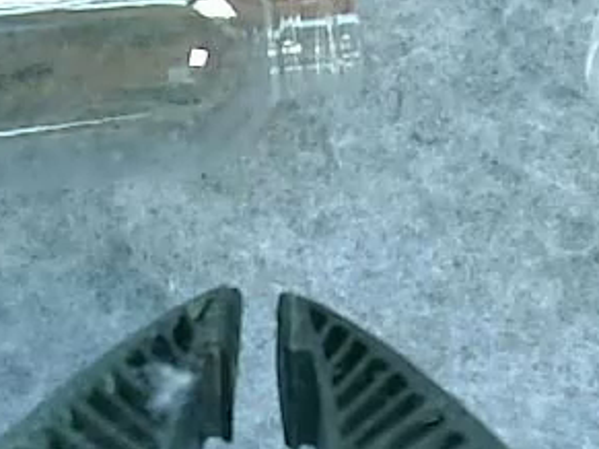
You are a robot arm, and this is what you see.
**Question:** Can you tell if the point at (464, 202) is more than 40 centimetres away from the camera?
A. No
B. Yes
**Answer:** A.

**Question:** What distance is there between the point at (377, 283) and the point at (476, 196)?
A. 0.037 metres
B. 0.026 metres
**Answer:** B.

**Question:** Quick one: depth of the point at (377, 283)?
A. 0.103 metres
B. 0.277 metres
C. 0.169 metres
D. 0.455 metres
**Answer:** C.

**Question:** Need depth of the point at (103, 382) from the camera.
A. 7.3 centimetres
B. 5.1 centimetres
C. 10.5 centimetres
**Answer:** C.

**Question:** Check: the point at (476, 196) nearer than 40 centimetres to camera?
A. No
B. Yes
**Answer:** B.

